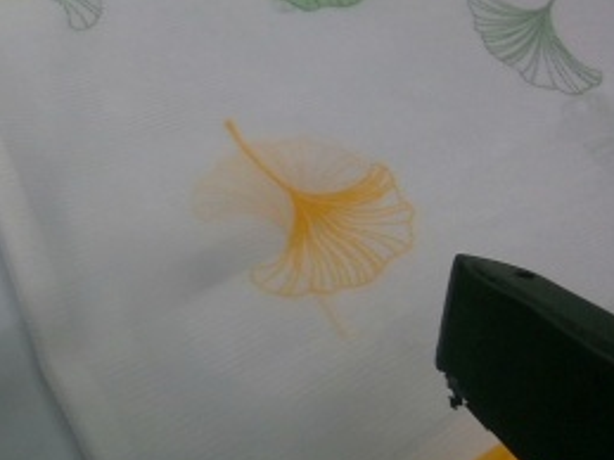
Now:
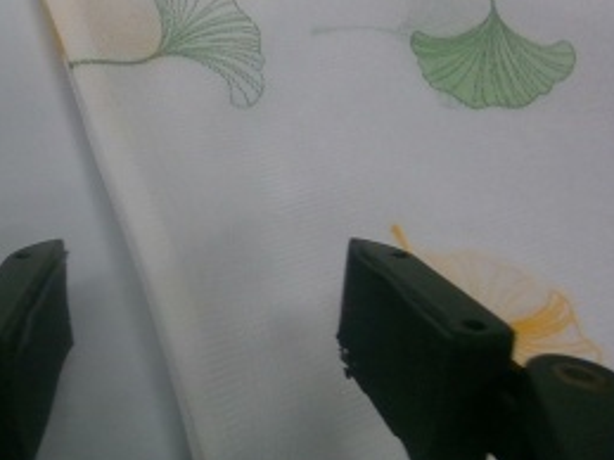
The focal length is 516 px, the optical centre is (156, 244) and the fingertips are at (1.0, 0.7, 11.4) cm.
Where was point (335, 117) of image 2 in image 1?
[171, 30]
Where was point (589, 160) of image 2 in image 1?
[413, 47]
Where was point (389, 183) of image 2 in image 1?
[223, 84]
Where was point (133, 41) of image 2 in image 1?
out of view
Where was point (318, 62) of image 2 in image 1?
out of view
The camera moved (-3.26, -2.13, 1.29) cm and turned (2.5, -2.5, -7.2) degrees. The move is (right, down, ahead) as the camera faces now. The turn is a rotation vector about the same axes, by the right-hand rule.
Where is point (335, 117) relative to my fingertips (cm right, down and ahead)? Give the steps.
Same point in image 1: (171, 30)
Lens distortion: small
With the camera's turn undone = (171, 30) rotated by (-2.5, 2.5, 7.2) degrees = (218, 60)
Shift in x = 218 - 335 = -117 px
Pixels from centre = 218 - 156 = 62 px
Depth = (focal length * move right - pixels from centre * move ahead) / shift = (516 * (-3.26) - 62 * 1.29) / (-117) = (-1682.16 - 79.98) / (-117) = -1762.14 / (-117) = 15.1 cm
Right of the camera = (x - centre x) * depth / focal length = (335 - 156) * 15.1 / 516 = 5.2 cm
Down from the camera = (y - centre y) * depth / focal length = (117 - 244) * 15.1 / 516 = -3.7 cm
Offset = (right, down, depth) - fingertips = (5.2, -3.7, 15.1) - (1.0, 0.7, 11.4) = (4.2, -4.4, 3.7) cm
If I closed now, would that point be between the fingertips? no
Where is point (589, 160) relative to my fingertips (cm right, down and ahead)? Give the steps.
Same point in image 1: (413, 47)
Lens distortion: small
With the camera's turn undone = (413, 47) rotated by (-2.5, 2.5, 7.2) degrees = (459, 103)
Shift in x = 459 - 589 = -130 px
Pixels from centre = 459 - 156 = 303 px
Depth = (focal length * move right - pixels from centre * move ahead) / shift = (516 * (-3.26) - 303 * 1.29) / (-130) = (-1682.16 - 390.87) / (-130) = -2073.03 / (-130) = 15.9 cm
Right of the camera: about 13.5 cm
Down from the camera: about -2.6 cm
Offset = (right, down, depth) - fingertips = (13.5, -2.6, 15.9) - (1.0, 0.7, 11.4) = (12.5, -3.3, 4.5) cm
If I closed now, would that point be between the fingertips? no
